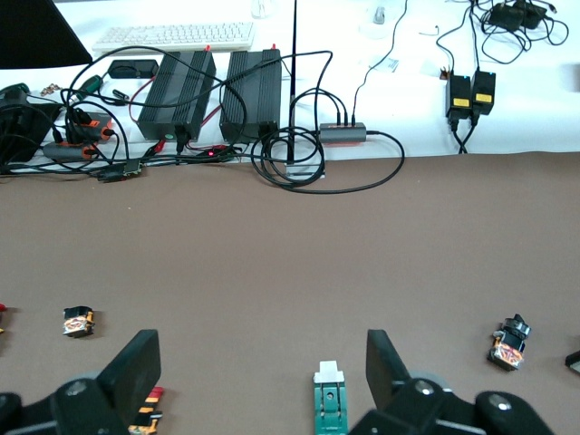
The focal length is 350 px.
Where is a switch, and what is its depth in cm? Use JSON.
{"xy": [330, 399], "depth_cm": 45.1}
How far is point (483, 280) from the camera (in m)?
0.561
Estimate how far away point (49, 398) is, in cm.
10.2
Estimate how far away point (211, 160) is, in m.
0.723
